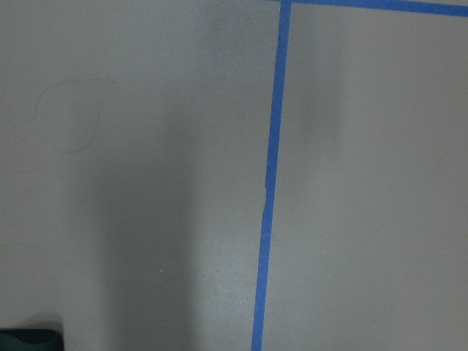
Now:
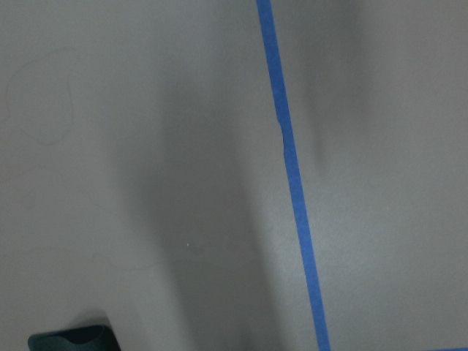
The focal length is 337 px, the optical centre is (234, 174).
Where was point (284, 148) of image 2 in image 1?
[264, 209]
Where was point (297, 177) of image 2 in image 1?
[268, 234]
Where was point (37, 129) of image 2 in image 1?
[54, 136]
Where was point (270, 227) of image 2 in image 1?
[236, 271]
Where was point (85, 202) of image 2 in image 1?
[78, 212]
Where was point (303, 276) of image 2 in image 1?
[252, 319]
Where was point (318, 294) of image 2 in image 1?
[260, 336]
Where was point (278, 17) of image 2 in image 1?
[285, 110]
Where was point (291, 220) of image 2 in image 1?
[254, 269]
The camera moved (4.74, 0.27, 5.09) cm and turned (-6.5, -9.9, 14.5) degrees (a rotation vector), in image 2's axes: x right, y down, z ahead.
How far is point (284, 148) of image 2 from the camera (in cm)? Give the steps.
In image 1: (264, 209)
Lens distortion: small
With the camera's turn undone = (264, 209) rotated by (6.5, 9.9, -14.5) degrees = (327, 155)
Disparity in x = 327 - 284 = 43 px
Pixels from centre = 327 - 234 = 93 px
Depth = (focal length · move right - pixels from centre · move ahead) / disparity = (337 · 4.74 - 93 · 5.09) / 43 = (1597.38 - 473.37) / 43 = 1124.01 / 43 = 26.1 cm
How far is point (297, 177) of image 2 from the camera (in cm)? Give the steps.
In image 1: (268, 234)
Lens distortion: small
With the camera's turn undone = (268, 234) rotated by (6.5, 9.9, -14.5) degrees = (337, 179)
Disparity in x = 337 - 297 = 40 px
Pixels from centre = 337 - 234 = 103 px
Depth = (focal length · move right - pixels from centre · move ahead) / disparity = (337 · 4.74 - 103 · 5.09) / 40 = (1597.38 - 524.27) / 40 = 1073.11 / 40 = 26.8 cm
